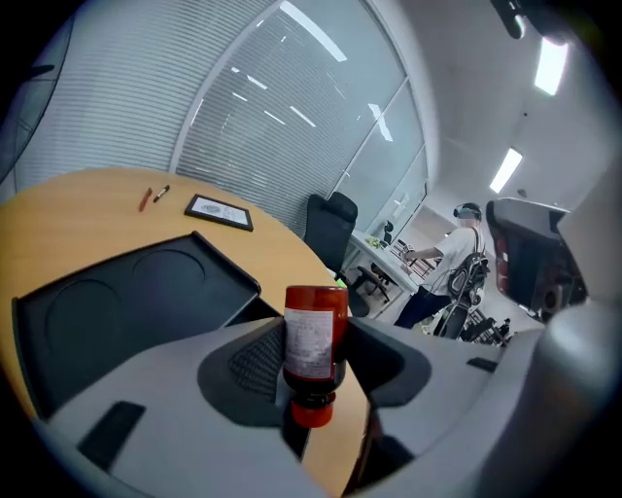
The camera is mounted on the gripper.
What's the as-the-crow-flies distance from the bottle @ (x=314, y=335) to the surface at (x=298, y=268)?
a) 60 centimetres
b) 34 centimetres
b) 34 centimetres
Is the bottle @ (x=314, y=335) nearer to the camera than the surface at (x=323, y=213), or the other way round?
a) the bottle @ (x=314, y=335)
b) the surface at (x=323, y=213)
a) the bottle @ (x=314, y=335)
Determine the distance from the surface at (x=418, y=169) to the surface at (x=323, y=213).
a) 421 centimetres
b) 208 centimetres
c) 103 centimetres
d) 51 centimetres
b) 208 centimetres
how far apart the surface at (x=219, y=196) and the surface at (x=293, y=236)
a) 21 centimetres
b) 56 centimetres
c) 92 centimetres
d) 34 centimetres
d) 34 centimetres
depth of the surface at (x=328, y=235)
a) 52 centimetres
b) 77 centimetres
c) 35 centimetres
d) 114 centimetres
d) 114 centimetres
Does the surface at (x=298, y=268) appear closer to the camera than the surface at (x=348, y=324) in this picture?
a) Yes
b) No
b) No
How far away from the viewer does the surface at (x=418, y=169) sit?
a) 96 centimetres
b) 190 centimetres
b) 190 centimetres
Please report the distance between the lens and the surface at (x=293, y=236).
a) 564 centimetres
b) 59 centimetres
c) 125 centimetres
d) 265 centimetres
b) 59 centimetres
